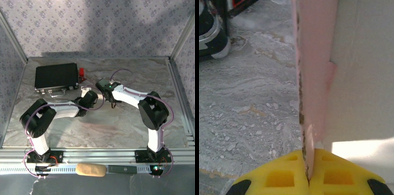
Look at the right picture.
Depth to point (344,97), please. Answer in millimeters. 139
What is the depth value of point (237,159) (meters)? 0.137
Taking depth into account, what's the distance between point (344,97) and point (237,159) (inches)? 3.6
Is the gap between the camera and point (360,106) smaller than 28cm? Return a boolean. true
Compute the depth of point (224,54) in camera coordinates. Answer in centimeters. 15.6
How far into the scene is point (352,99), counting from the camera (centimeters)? 13.8
